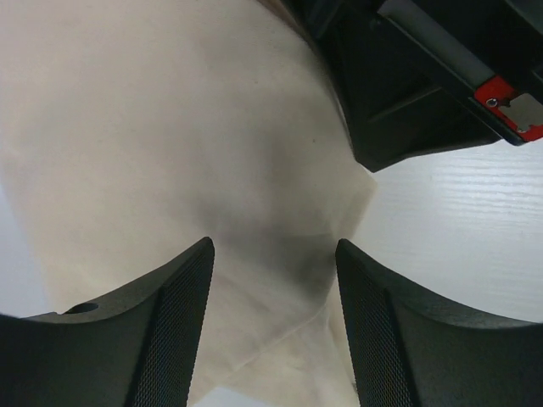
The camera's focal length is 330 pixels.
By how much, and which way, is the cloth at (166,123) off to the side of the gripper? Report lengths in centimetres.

6.4 cm left

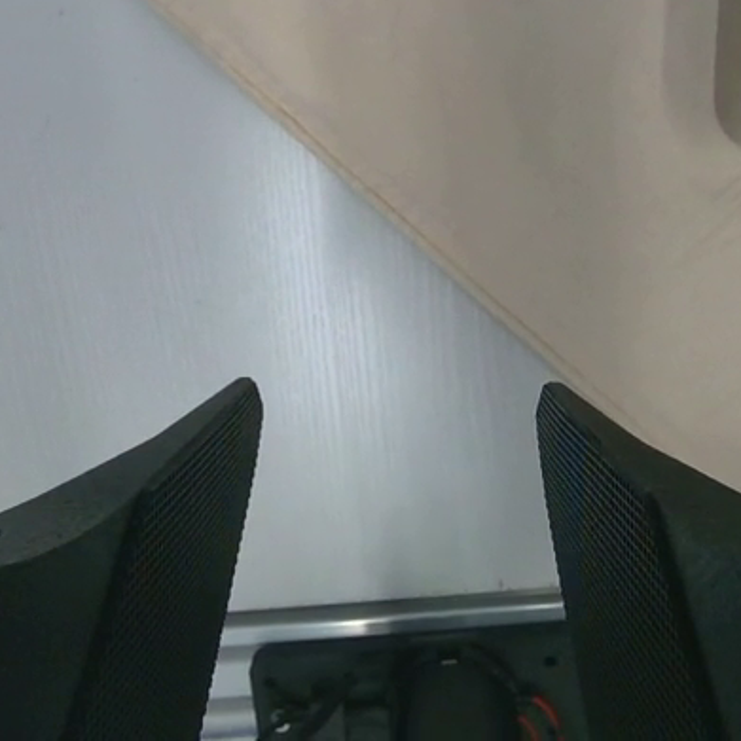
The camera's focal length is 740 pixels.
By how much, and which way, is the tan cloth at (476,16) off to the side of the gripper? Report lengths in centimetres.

3.1 cm right

